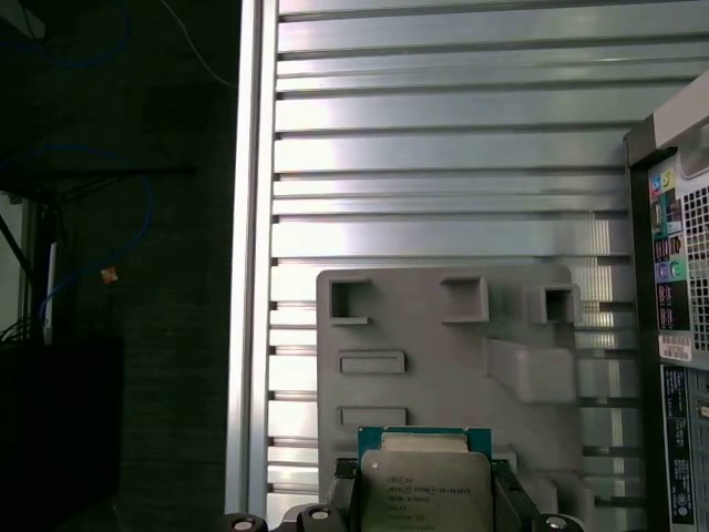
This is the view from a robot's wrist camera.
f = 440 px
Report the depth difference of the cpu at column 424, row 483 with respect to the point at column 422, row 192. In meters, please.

-0.252

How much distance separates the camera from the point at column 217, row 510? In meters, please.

1.295

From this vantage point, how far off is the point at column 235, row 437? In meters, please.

0.382

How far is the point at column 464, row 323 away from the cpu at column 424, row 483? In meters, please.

0.244

